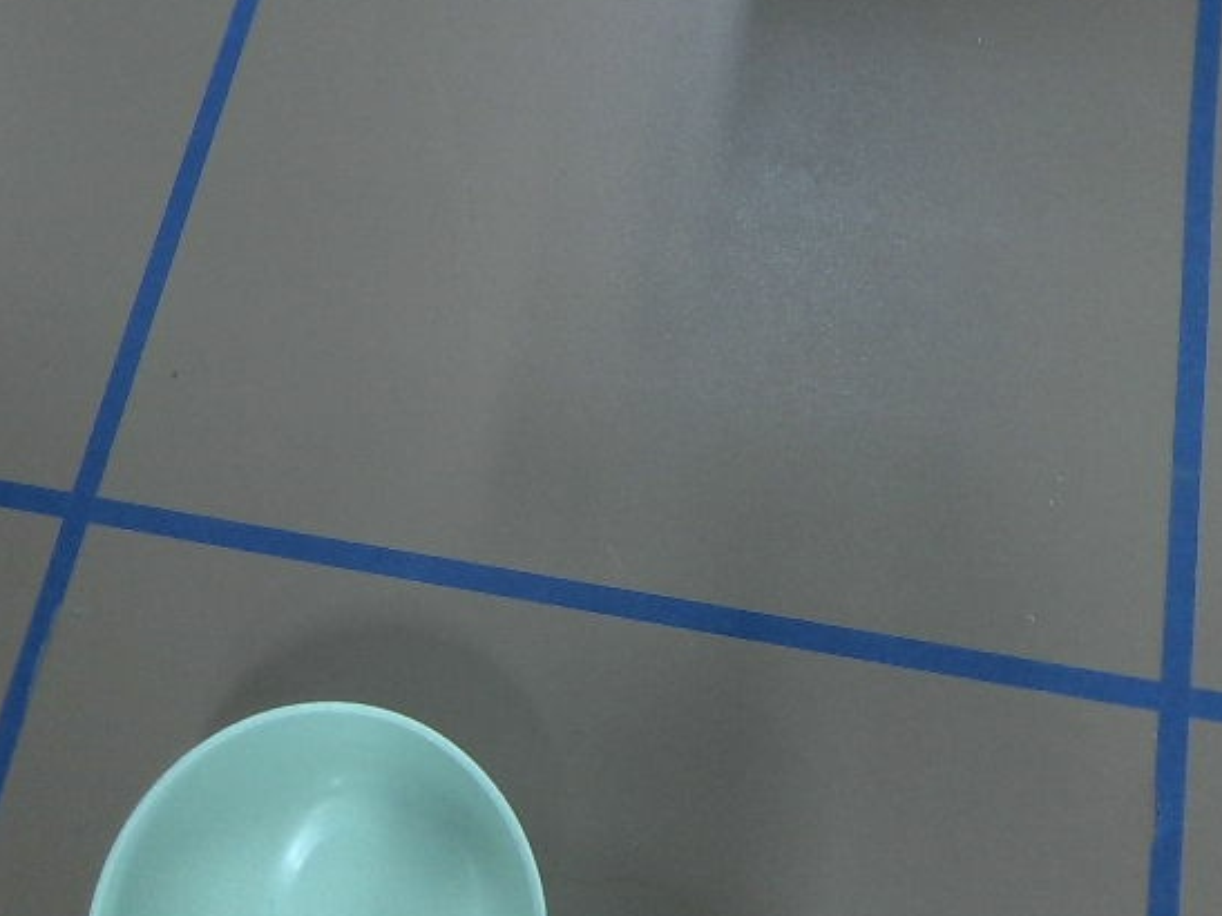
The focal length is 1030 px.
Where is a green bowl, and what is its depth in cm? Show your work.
Pixel: (316, 841)
Edge pixels: (123, 825), (521, 825)
Apparent span = 521 - 123 = 398 px
Real span ≈ 12.2 cm
Depth = focal length · real span / apparent span = 1030 · 12.2 / 398 = 31.6 cm
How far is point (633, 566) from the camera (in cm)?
37.3
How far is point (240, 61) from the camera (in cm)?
43.5
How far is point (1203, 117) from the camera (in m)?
0.403
